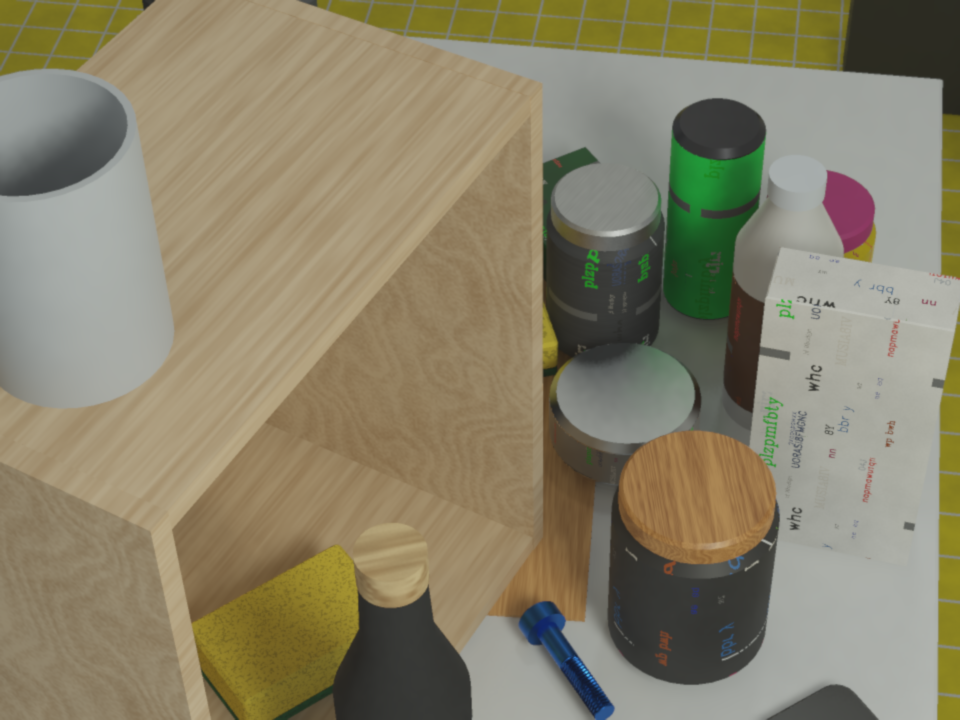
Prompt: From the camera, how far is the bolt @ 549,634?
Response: 1.050 meters

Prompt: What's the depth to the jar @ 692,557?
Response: 0.971 meters

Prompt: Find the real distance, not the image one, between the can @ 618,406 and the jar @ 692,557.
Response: 0.177 meters

